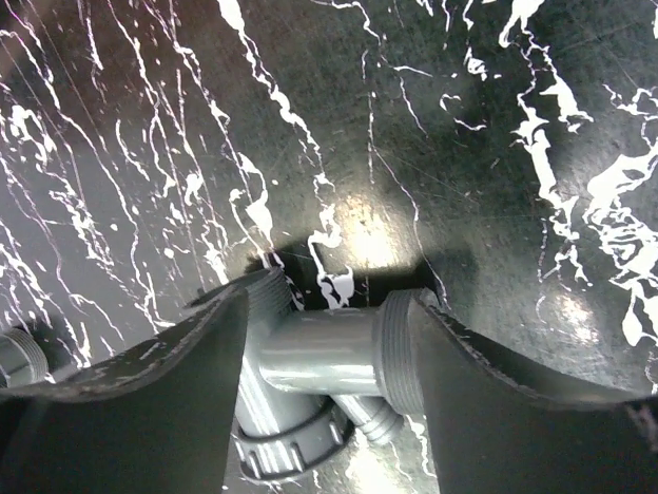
Say the depth of the grey T-shaped pipe fitting at (315, 350). Report lengths in cm. Round it. Say it as you would aloud.
Answer:
Nineteen centimetres.
From the camera's point of view, is pixel (565, 398) or pixel (516, 100) farther away?
Answer:
Pixel (516, 100).
How far does pixel (464, 267) lie from the point of view of this shot? Report lengths in cm. Round it. Say it as you would aloud.
Answer:
Twenty centimetres.
So is pixel (586, 423) further from the camera than 10 centimetres, would you say? Write 1 for yes and 0 for no.
Answer:
0
